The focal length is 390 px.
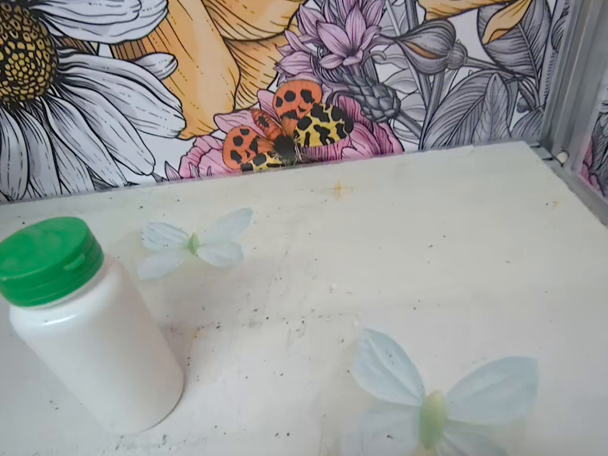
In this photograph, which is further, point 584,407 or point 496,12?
point 496,12

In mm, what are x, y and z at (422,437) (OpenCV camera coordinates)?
(59, 97, 180)

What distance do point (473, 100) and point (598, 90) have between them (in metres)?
0.12

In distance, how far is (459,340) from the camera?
0.23 metres

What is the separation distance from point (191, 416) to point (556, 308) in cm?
22.9

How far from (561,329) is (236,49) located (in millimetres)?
373

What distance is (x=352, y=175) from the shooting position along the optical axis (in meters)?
0.40

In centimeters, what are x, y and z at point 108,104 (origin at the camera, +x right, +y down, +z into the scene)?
(-20.6, -11.8, 44.8)

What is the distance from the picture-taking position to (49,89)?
438 millimetres

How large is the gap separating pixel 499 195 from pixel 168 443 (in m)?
0.31

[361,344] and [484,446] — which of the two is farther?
[361,344]

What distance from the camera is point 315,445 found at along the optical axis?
7.33 inches

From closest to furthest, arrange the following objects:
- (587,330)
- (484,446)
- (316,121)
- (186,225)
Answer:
(484,446) < (587,330) < (186,225) < (316,121)

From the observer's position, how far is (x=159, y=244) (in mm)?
353

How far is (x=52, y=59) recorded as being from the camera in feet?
1.40

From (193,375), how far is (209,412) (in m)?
0.03

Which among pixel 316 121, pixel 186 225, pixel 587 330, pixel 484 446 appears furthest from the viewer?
pixel 316 121

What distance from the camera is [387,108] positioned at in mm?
450

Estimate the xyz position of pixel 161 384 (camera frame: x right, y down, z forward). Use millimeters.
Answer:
(-76, 78, 206)

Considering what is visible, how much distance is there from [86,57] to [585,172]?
0.52 meters

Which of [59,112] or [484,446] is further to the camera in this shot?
[59,112]

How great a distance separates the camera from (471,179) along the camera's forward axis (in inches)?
14.46

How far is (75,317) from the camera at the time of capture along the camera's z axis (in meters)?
0.17
